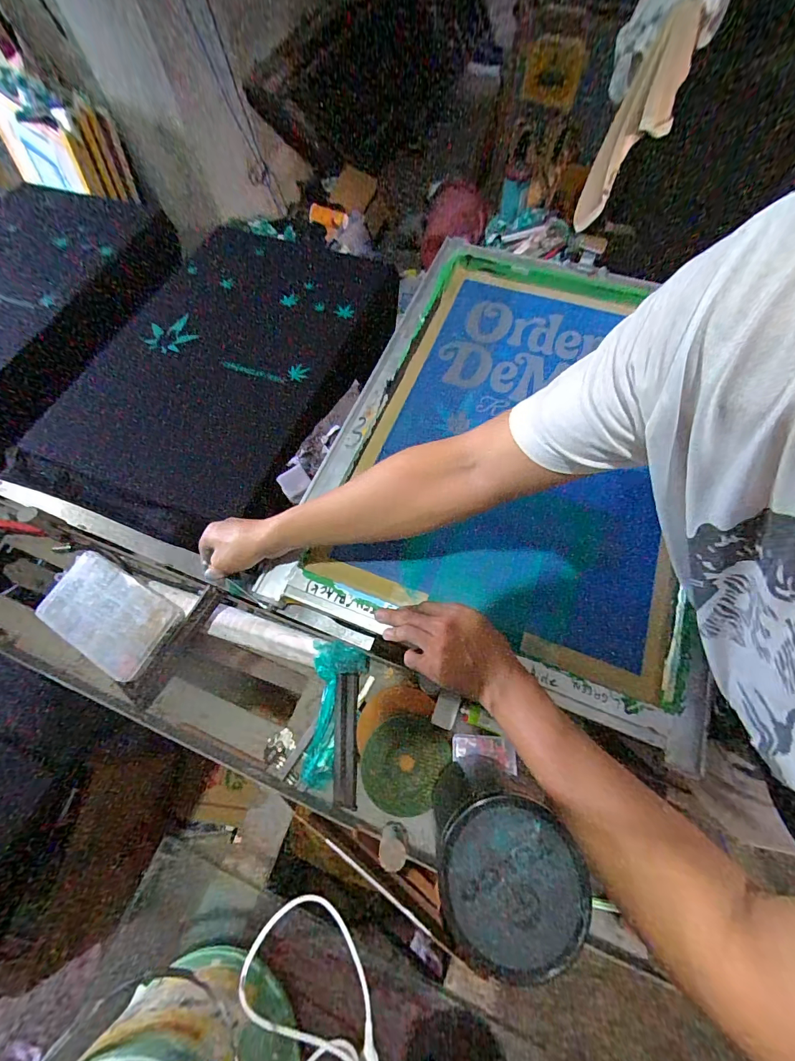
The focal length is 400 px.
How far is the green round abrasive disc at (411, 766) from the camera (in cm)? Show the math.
Opposite edges: (404, 714), (404, 818)
Real size ~ 11.4 cm
Apparent size = 818 - 714 = 104 px
Depth = focal length * real size / apparent size = 400 * 11.4 / 104 = 43.8 cm
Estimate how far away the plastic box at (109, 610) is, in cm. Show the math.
Opposite edges: (59, 578), (154, 653)
Real size ~ 15.2 cm
Apparent size = sqrt((154 - 59)**2 + (653 - 578)**2) = 121 px
Depth = focal length * real size / apparent size = 400 * 15.2 / 121 = 50.2 cm
